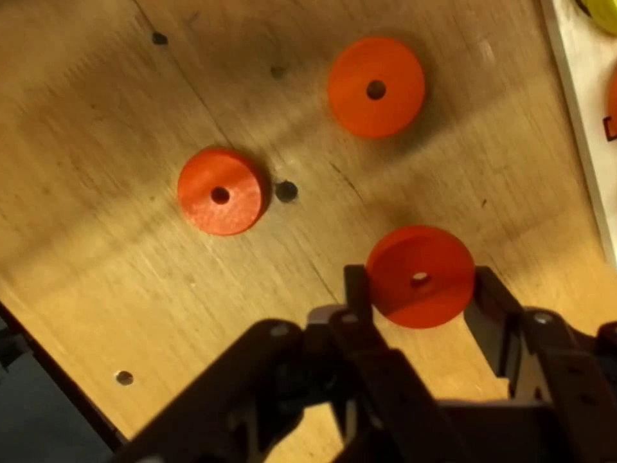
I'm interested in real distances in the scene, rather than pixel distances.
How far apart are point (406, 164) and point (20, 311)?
0.197 metres

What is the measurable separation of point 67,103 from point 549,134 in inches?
7.64

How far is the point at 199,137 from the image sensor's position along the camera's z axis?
0.197 m

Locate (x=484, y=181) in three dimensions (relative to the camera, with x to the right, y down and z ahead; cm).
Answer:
(7.3, -2.1, 19.1)

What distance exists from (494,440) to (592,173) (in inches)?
5.24

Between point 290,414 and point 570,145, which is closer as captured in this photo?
point 290,414

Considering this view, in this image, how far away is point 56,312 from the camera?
0.771 ft

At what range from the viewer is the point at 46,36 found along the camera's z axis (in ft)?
0.623

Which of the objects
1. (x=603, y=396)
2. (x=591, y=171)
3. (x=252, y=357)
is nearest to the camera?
(x=603, y=396)

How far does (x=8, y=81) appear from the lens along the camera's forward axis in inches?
7.79

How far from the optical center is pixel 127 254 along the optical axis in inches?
8.67

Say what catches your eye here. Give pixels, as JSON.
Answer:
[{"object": "flat reddish-orange ring", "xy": [412, 251]}]

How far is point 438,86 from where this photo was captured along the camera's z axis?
180 mm

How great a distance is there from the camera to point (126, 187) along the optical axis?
20.9 cm

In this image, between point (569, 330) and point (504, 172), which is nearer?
point (569, 330)

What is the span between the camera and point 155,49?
187 mm

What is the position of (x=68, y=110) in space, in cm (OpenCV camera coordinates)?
(-9.8, -5.0, 19.9)

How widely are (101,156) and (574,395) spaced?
192 millimetres
